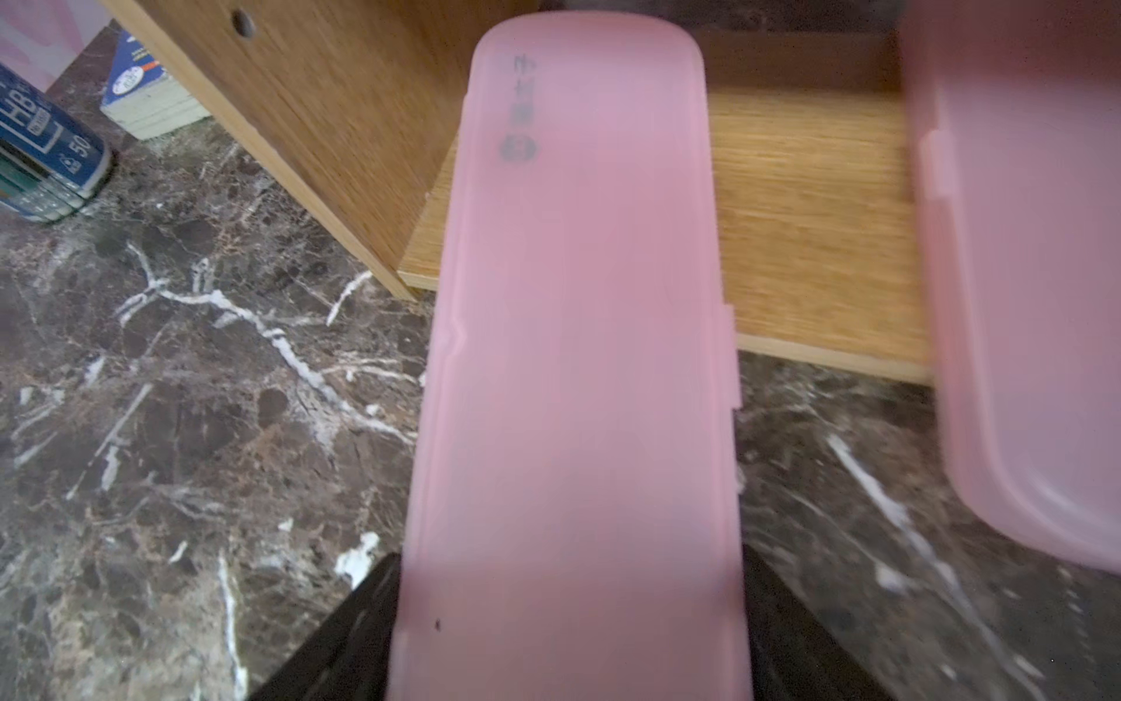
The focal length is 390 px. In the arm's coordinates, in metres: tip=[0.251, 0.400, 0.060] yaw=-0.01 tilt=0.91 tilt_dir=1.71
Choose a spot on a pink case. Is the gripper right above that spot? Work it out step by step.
Pink case: at (601, 278)
Where the gripper would land: (582, 567)
Gap right in the image ≈ 0.015 m
Gap up in the image ≈ 0.062 m
Image right, in the arm's axes = (cos(yaw), sin(yaw)) = (cos(-0.01), sin(-0.01)) = (1.000, -0.010)
Image up, in the arm's axes = (-sin(yaw), cos(yaw)) = (0.010, 1.000)
Move = gap right · image right + gap up · image up = 0.015 · (1.000, -0.010) + 0.062 · (0.010, 1.000) = (0.016, 0.062) m
Target = tip + move = (0.251, 0.400) + (0.016, 0.062) = (0.267, 0.462) m
Length of the move = √(0.016² + 0.062²) = 0.064 m
Lined up (within 0.02 m)? 0.064 ≥ 0.02, so no
